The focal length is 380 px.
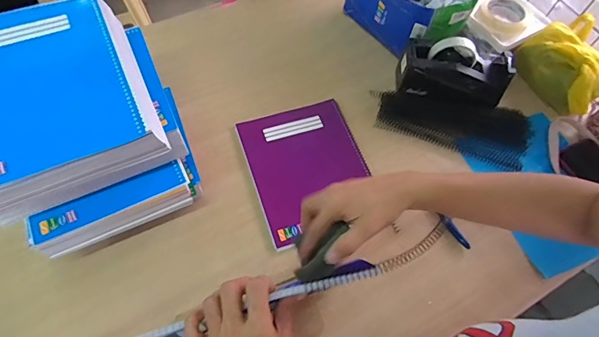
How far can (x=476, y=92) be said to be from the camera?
789 millimetres

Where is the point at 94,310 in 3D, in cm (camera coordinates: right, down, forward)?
(-31.5, 21.8, 58.9)

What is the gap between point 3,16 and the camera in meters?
0.528

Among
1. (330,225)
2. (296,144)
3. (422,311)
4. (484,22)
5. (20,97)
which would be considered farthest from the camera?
(484,22)

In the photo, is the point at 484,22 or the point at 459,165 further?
the point at 484,22

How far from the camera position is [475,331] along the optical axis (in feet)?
0.926

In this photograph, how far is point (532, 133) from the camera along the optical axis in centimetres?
79.2

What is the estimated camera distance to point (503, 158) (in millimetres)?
757

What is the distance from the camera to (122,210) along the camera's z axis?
54.6 cm

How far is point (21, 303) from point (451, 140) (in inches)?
31.75

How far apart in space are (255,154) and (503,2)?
0.705 metres

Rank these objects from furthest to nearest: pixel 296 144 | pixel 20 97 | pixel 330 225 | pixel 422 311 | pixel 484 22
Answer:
pixel 484 22 → pixel 296 144 → pixel 422 311 → pixel 20 97 → pixel 330 225

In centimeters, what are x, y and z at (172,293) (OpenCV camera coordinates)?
(-20.0, 19.6, 60.7)

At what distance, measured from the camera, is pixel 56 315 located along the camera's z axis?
0.583 metres

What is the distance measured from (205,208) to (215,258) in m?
0.089

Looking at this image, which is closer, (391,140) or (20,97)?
(20,97)

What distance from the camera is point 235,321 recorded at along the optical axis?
357 mm

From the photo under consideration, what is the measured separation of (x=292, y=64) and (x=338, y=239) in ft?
1.752

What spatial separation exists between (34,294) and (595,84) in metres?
1.104

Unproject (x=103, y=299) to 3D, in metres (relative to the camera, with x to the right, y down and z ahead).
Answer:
(-0.304, 0.204, 0.598)

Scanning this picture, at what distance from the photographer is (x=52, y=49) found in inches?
20.48

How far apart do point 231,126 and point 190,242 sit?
0.240 m

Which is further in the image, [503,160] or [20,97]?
[503,160]
